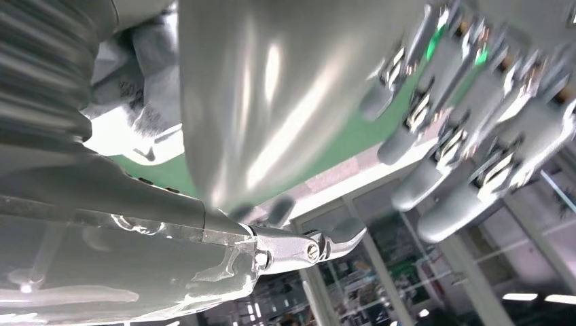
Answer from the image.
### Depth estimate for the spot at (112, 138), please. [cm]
28.2 cm from the camera.

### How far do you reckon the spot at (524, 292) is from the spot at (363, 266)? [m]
Roughly 1.151 m.

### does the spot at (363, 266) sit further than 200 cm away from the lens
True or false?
true

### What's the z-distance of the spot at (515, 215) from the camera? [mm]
Close to 2304 mm.

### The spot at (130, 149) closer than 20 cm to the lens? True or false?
false

